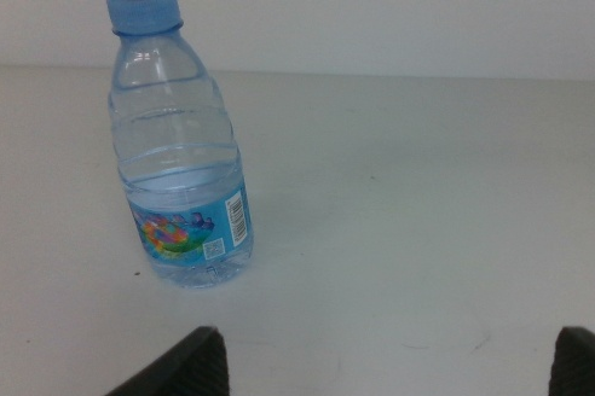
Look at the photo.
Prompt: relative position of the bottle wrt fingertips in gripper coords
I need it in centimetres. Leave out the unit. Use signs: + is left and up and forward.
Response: [10.3, 0.7, 17.7]

